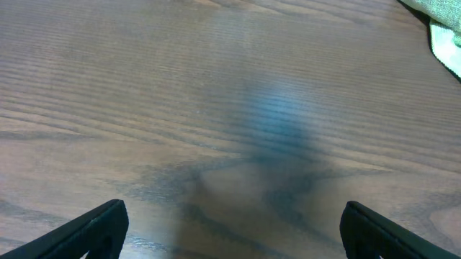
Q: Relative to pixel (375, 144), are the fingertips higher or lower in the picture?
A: The fingertips are lower in the picture.
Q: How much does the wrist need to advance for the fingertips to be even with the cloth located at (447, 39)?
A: In the gripper's forward direction, the gap from the tips to the cloth measures 0.215 m.
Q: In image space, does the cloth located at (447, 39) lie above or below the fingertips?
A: The cloth located at (447, 39) appears above the fingertips in the shot.
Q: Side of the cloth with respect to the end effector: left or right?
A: In this image, the cloth sits on the gripper's right.
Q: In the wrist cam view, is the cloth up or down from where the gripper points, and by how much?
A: In the tool frame, the up-or-down offset from the tool line to the cloth is 0.048 m up.
